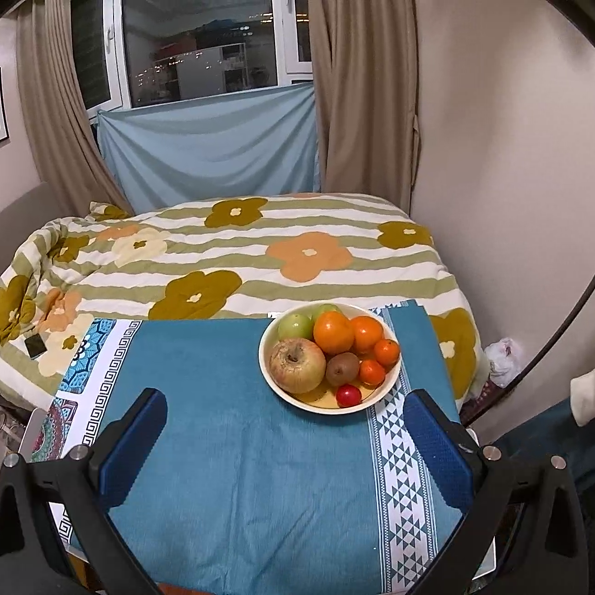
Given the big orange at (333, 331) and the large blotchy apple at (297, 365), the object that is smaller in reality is the big orange.
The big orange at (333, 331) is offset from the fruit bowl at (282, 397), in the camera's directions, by 2.5 inches to the right, 3.2 inches up and 0.6 inches forward.
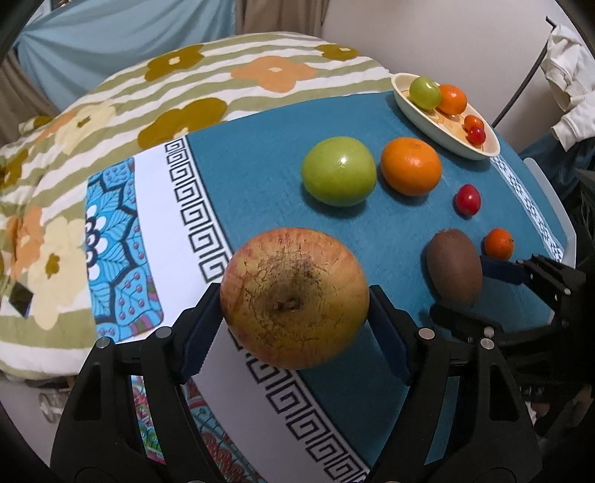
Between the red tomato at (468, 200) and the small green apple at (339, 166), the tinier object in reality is the red tomato.
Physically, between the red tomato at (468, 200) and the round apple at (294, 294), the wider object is the round apple.
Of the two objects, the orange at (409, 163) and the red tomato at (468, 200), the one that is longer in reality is the orange.
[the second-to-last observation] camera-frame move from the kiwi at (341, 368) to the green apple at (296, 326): 2.1 inches to the left, 1.9 inches up and 2.6 inches forward
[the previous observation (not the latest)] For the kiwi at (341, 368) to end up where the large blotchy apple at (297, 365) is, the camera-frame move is 2.1 inches to the left, 0.2 inches up and 0.2 inches forward.
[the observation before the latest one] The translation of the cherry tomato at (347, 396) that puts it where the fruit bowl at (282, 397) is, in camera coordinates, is 3.2 inches to the left, 0.0 inches down and 0.0 inches forward.
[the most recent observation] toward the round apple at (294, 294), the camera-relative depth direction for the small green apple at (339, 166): closer
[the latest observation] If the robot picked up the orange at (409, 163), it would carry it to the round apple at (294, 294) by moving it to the left in the frame.
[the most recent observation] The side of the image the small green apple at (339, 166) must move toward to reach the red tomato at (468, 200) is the right.
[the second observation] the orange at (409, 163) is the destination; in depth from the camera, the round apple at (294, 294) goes farther
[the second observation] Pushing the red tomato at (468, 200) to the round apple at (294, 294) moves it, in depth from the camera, closer
